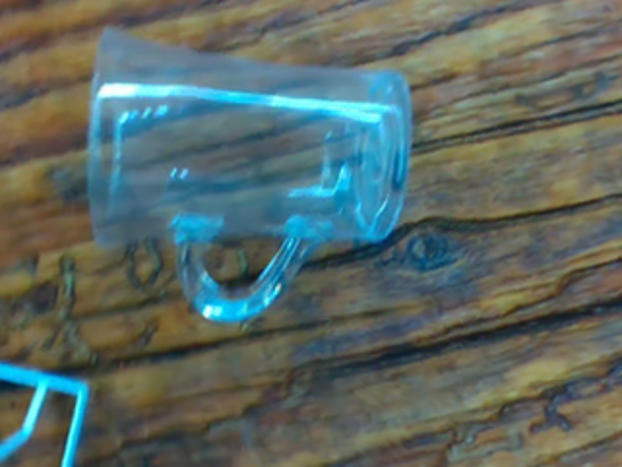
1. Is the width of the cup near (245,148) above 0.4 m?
No
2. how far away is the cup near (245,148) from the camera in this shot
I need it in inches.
Around 16.3 in.
